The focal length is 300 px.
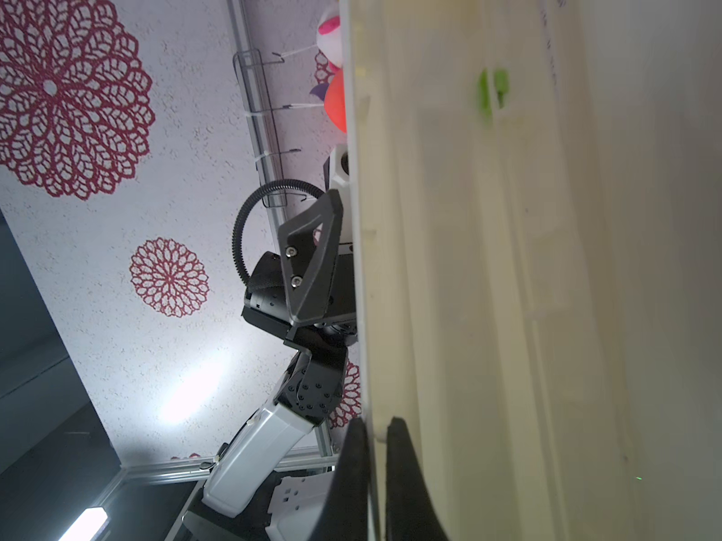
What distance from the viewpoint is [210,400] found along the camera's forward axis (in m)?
0.774

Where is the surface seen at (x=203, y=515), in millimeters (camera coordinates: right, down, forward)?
(-171, 249, 345)

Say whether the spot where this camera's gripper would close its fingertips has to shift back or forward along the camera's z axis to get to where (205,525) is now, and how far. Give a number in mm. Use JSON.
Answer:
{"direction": "forward", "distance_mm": 246}

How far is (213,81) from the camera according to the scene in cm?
56.2

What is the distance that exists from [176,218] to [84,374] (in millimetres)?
460

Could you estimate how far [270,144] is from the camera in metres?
0.561

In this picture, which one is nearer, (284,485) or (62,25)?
(284,485)

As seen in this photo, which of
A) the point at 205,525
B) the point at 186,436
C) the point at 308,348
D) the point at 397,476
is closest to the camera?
the point at 397,476

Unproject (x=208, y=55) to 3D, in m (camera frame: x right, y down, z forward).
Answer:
(-0.271, -0.359, 0.550)

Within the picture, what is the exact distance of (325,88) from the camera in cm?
51.4

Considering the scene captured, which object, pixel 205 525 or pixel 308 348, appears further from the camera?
pixel 205 525

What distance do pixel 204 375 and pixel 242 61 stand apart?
63.7cm

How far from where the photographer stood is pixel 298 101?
1.785 feet

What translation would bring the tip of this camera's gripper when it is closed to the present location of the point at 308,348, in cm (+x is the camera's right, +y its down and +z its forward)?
(-5.7, 2.2, 20.8)

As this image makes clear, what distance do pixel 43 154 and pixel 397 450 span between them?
86.8 cm

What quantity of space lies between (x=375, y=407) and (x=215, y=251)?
0.640m

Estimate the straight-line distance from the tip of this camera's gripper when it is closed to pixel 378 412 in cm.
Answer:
1.4

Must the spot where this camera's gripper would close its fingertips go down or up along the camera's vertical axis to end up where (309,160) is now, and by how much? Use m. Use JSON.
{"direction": "up", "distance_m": 0.242}

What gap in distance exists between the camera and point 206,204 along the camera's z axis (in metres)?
0.630

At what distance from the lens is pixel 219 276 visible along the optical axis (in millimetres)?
675

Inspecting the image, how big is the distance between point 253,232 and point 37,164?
17.09 inches

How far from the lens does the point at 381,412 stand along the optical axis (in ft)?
0.364

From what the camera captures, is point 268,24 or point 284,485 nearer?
point 284,485

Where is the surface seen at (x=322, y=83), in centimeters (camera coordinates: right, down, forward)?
(-6.4, -30.2, 52.3)

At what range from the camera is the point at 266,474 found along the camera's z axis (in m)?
0.347

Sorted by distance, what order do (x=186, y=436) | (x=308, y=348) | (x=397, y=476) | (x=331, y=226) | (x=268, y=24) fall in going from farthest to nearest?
(x=186, y=436), (x=268, y=24), (x=308, y=348), (x=331, y=226), (x=397, y=476)

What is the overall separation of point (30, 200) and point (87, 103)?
236 mm
